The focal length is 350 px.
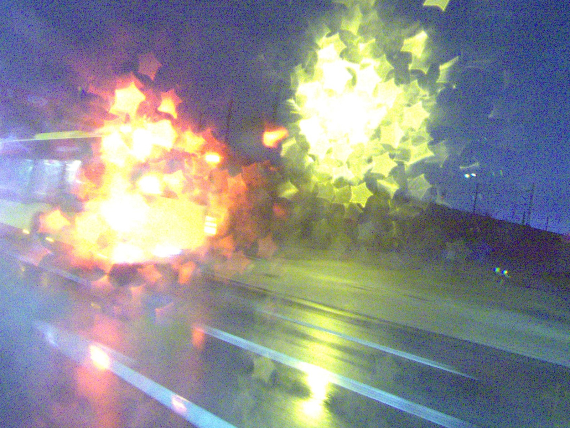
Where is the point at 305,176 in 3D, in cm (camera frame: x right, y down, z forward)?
(229, -398, 3911)

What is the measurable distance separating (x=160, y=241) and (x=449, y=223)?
166 ft

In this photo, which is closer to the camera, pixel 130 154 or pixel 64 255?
pixel 130 154

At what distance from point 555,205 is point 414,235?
14.8 m

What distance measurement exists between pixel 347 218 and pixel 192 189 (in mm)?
28421

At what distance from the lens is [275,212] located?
27.9 meters

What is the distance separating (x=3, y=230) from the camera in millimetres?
9671

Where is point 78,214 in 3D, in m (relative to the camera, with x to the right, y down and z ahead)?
(-4.44, 0.02, 7.43)

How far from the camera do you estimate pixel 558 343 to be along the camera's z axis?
677 cm

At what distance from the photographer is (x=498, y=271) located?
78.5 feet

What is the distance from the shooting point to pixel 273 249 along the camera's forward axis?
61.0ft

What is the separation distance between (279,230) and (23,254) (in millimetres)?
18399

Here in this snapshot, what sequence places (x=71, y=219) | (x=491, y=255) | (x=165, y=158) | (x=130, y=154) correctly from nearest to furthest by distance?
(x=130, y=154) < (x=165, y=158) < (x=71, y=219) < (x=491, y=255)

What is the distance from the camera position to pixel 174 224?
723 centimetres

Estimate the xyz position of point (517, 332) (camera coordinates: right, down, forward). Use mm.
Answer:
(4771, 2332, 7280)

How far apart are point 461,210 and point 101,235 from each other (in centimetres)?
5505

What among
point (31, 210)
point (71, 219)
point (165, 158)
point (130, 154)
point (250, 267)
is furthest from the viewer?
point (250, 267)

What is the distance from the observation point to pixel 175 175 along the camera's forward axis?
23.4 feet

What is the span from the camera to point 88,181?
7.22 metres

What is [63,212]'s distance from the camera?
7.78 m

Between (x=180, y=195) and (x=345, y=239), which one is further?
(x=345, y=239)

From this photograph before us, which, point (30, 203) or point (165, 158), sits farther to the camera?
point (30, 203)

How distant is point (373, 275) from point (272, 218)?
14.2m
